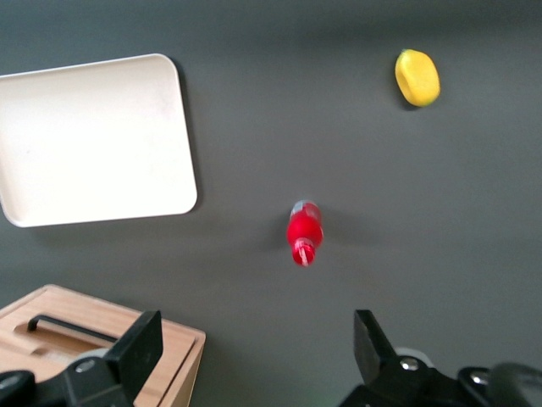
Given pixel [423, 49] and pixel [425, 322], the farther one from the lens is pixel [425, 322].
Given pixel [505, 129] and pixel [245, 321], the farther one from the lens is pixel [245, 321].
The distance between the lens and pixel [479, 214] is 539 millimeters.
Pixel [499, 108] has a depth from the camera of 503 millimeters.
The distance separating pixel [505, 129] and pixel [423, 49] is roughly 181 millimeters.
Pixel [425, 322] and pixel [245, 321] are 330 millimeters apart.
